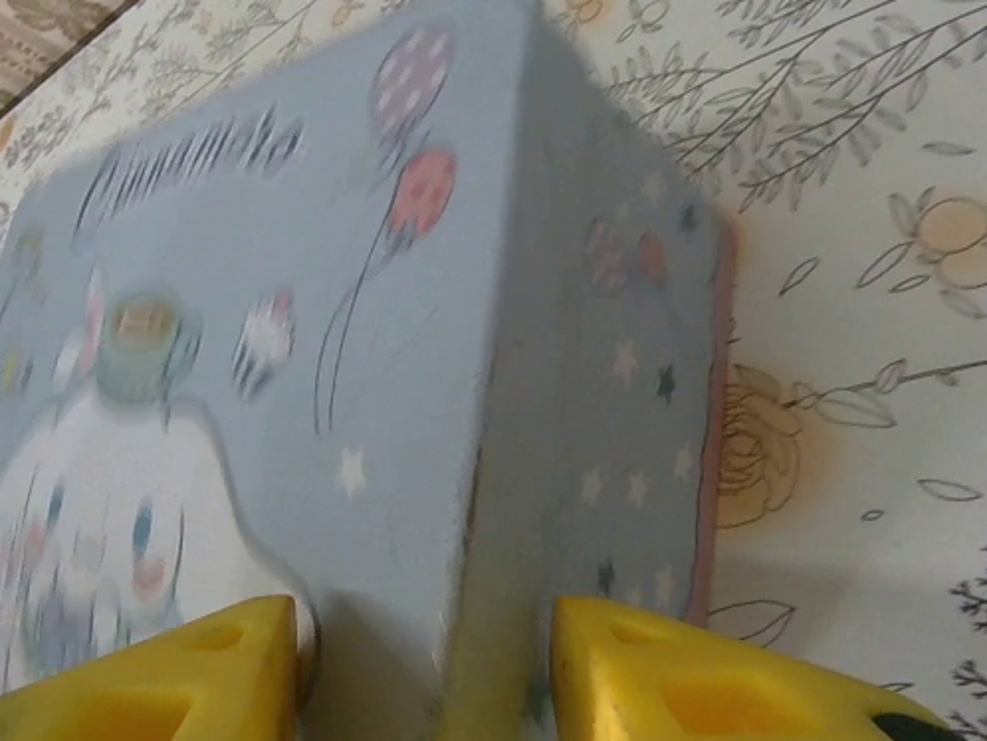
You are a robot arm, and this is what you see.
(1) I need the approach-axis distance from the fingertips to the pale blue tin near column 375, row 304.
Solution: 0.9 inches
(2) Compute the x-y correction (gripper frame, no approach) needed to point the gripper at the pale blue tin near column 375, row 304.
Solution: left 0.3 inches, up 1.3 inches
